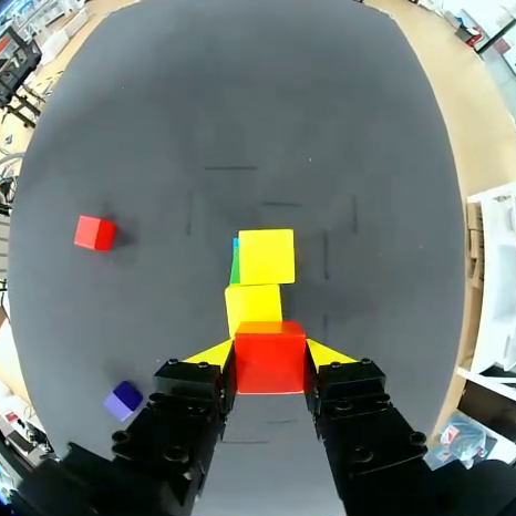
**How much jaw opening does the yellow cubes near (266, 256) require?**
To grasp the yellow cubes near (266, 256), the gripper must open about 3.0 cm.

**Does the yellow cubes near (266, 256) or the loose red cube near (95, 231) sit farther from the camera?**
Ranking the yellow cubes near (266, 256) and the loose red cube near (95, 231) by depth, the farther comes out as the loose red cube.

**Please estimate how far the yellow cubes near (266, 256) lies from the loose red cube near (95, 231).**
The 3D distance between the yellow cubes near (266, 256) and the loose red cube near (95, 231) comes to 17.0 cm.

